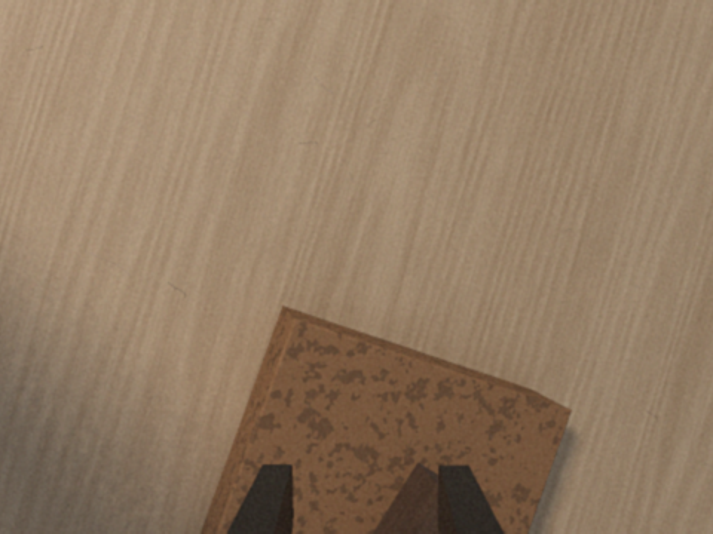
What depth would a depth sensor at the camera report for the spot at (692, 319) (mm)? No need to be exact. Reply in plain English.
It's 294 mm away.

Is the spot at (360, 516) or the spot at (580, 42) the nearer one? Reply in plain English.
Closer: the spot at (360, 516)

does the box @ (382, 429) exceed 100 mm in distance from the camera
yes

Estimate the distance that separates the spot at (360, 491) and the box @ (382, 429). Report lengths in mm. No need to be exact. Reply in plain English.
Approximately 23 mm.

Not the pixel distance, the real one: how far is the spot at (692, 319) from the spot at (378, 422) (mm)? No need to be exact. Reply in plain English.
They're about 163 mm apart.

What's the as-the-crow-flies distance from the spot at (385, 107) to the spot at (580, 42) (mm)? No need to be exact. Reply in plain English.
They're about 90 mm apart.

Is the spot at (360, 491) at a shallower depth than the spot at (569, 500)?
yes

